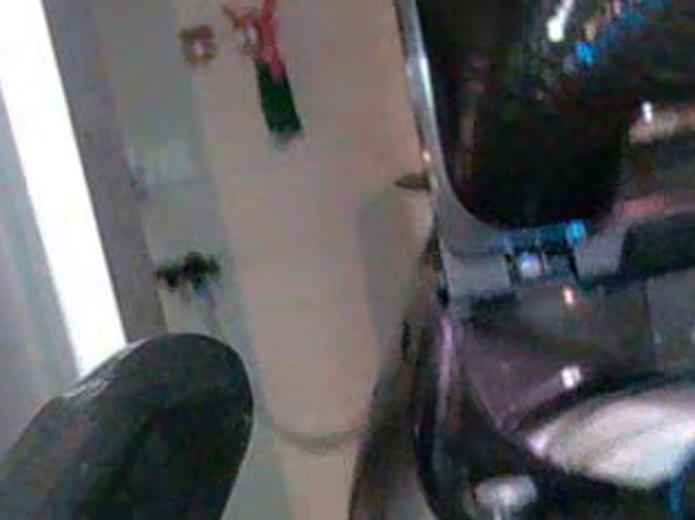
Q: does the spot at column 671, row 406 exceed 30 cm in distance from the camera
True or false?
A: true
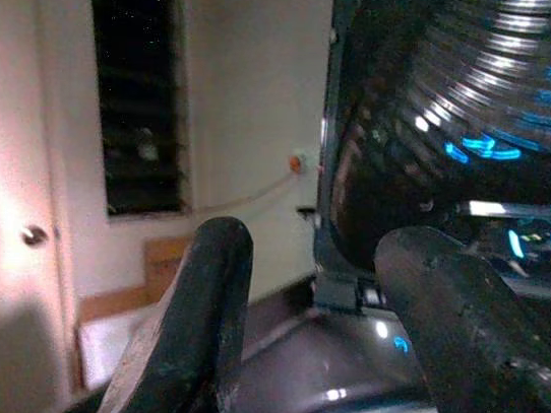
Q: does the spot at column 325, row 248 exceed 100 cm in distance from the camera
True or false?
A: false
